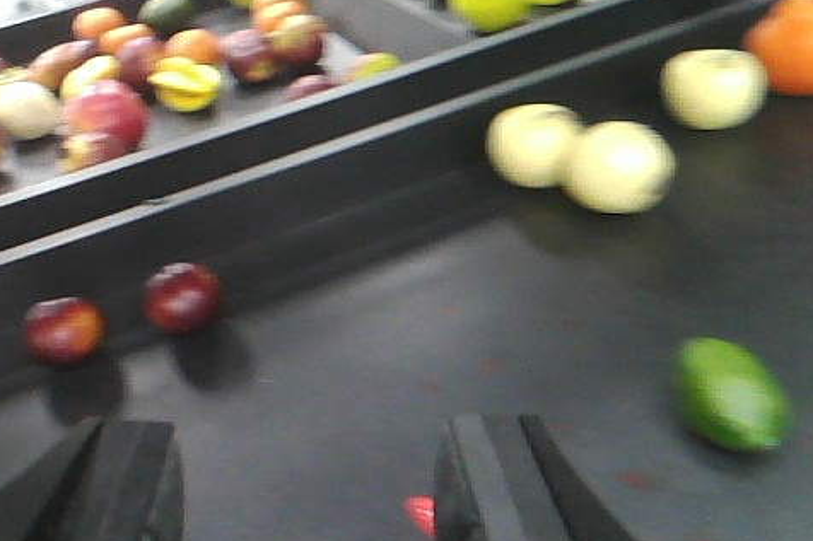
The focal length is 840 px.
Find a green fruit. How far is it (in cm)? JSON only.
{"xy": [735, 405], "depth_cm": 51.0}
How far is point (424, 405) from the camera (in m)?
0.62
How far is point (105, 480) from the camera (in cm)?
10.9
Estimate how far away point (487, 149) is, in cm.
90.1
